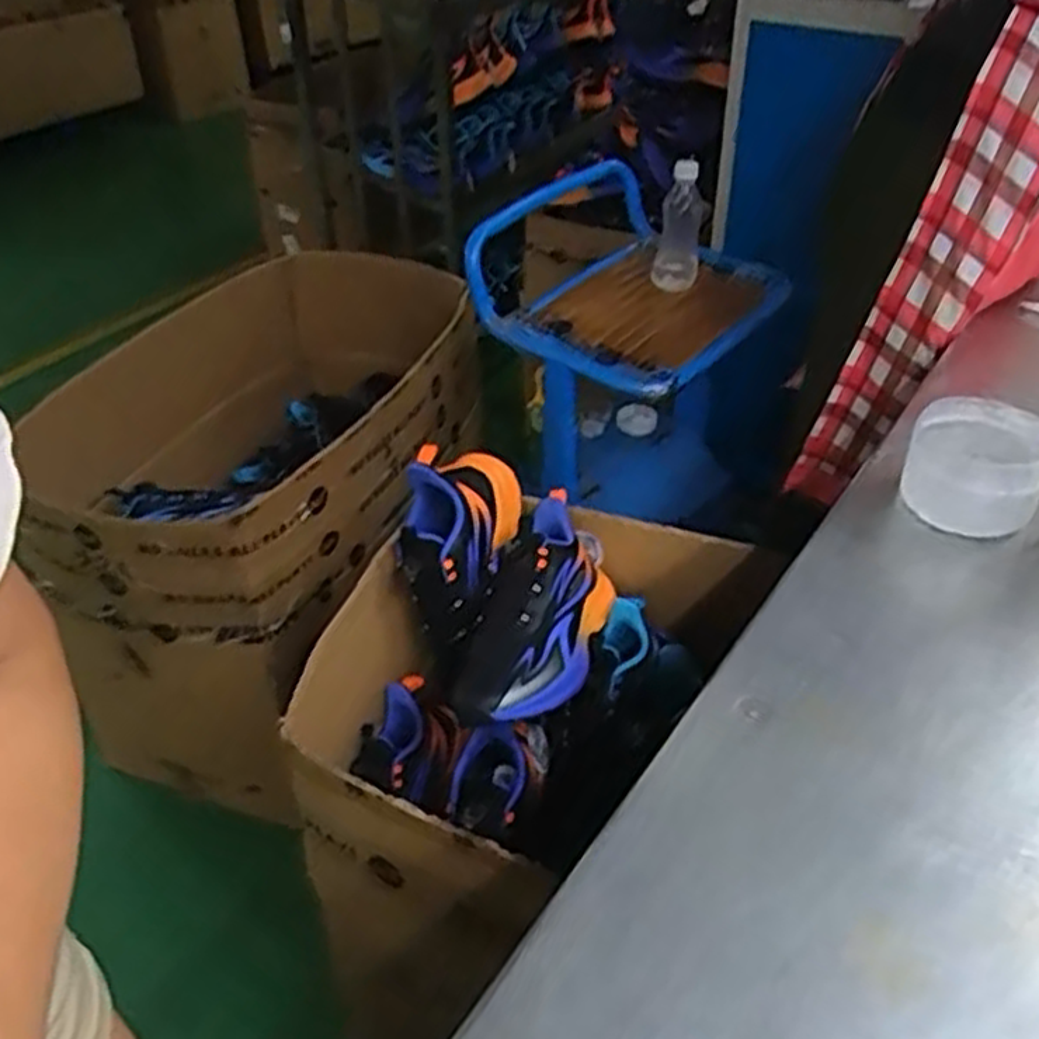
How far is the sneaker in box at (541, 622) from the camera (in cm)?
91.3
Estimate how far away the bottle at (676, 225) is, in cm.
130.2
